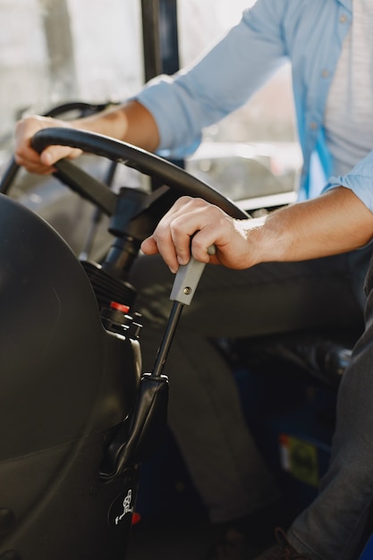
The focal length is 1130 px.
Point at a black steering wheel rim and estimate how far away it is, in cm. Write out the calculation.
Pixel: (135, 163)
Edge pixels: (44, 129), (248, 215)
Apparent span = √((248 − 44)² + (215 − 129)²) = 221 px
True span ≈ 29.0 cm
Depth = focal length × true span / apparent span = 1130 × 29.0 / 221 = 148.3 cm
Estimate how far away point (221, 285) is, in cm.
193.0
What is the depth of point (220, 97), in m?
2.09
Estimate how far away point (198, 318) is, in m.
1.91
